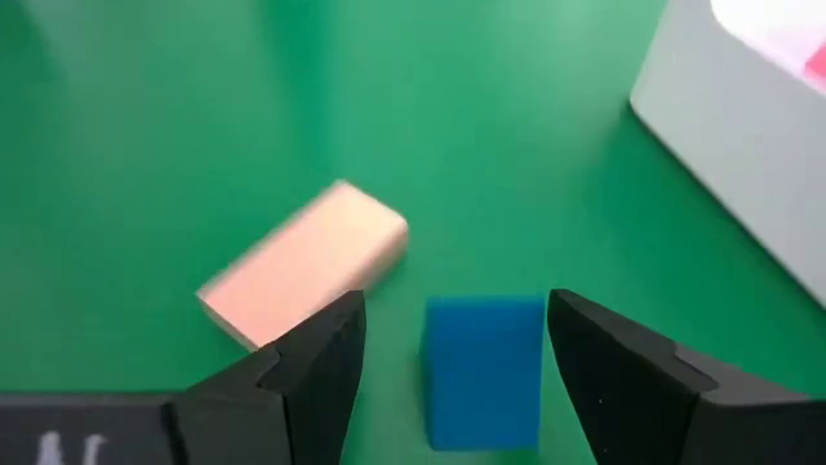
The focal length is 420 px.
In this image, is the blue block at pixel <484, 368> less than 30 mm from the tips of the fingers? Yes.
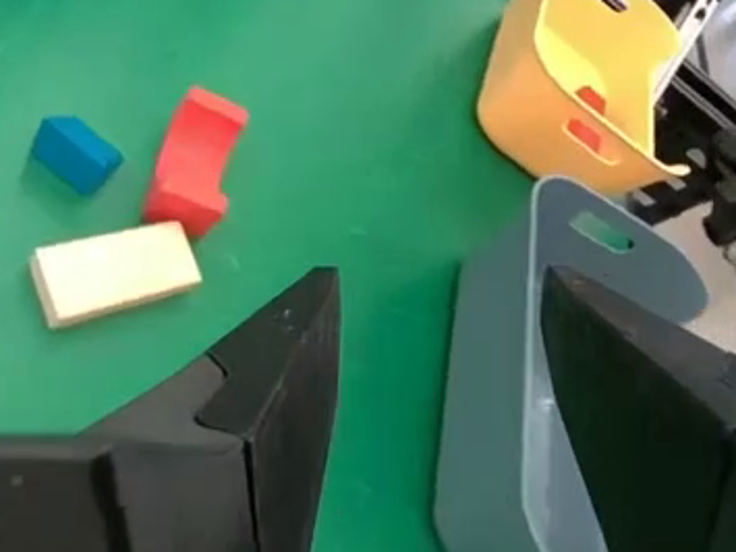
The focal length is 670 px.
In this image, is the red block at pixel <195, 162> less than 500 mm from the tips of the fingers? Yes.
